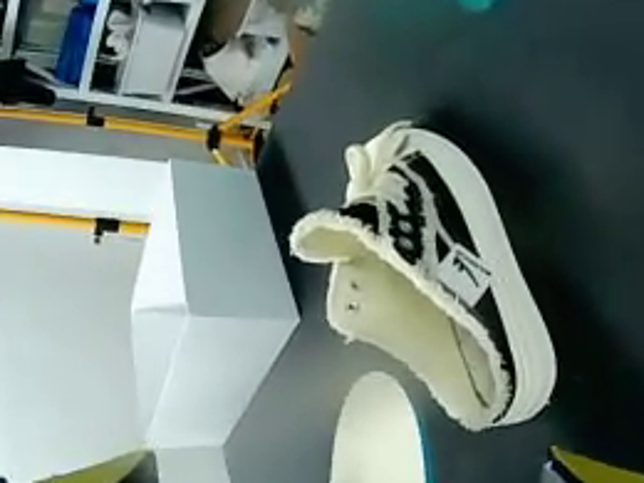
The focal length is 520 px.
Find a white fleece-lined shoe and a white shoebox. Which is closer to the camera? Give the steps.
White fleece-lined shoe: pixel (429, 288), depth ≈ 31.1 cm
White shoebox: pixel (214, 313), depth ≈ 57.9 cm
Depths: 31.1 < 57.9
Closer to the camera: white fleece-lined shoe
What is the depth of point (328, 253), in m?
0.37
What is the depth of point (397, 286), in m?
0.39
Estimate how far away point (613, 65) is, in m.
0.29
